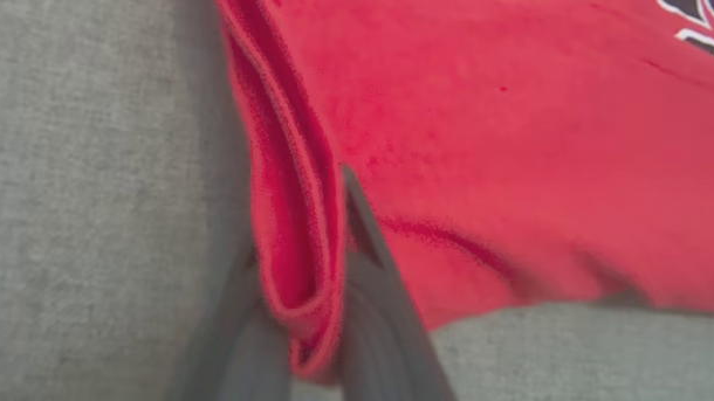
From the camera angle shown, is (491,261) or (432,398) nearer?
(432,398)

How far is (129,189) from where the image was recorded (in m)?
0.099

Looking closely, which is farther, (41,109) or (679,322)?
(679,322)

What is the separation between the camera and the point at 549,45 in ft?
0.458

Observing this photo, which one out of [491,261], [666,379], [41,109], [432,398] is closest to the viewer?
[432,398]

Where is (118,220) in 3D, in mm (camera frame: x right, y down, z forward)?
(-40, 4, 98)

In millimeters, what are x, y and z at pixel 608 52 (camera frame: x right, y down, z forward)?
(64, -37, 147)

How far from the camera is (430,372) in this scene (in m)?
0.067

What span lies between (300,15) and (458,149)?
42 mm

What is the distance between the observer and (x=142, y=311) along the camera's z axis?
0.320ft

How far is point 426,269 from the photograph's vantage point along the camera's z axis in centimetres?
11.4

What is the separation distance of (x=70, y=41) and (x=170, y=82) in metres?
0.019

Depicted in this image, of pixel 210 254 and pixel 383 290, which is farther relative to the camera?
pixel 210 254

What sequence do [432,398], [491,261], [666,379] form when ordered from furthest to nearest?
[666,379] → [491,261] → [432,398]

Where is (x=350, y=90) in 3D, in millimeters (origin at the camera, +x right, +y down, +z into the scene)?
(-1, -21, 113)

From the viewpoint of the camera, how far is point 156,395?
0.097m

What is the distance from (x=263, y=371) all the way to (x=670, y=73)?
0.462 ft

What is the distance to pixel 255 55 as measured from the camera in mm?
93

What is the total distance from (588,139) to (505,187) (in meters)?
0.031

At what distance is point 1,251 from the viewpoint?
0.089 meters

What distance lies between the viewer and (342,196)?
0.083m

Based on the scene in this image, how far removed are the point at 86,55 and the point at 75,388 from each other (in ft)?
0.181
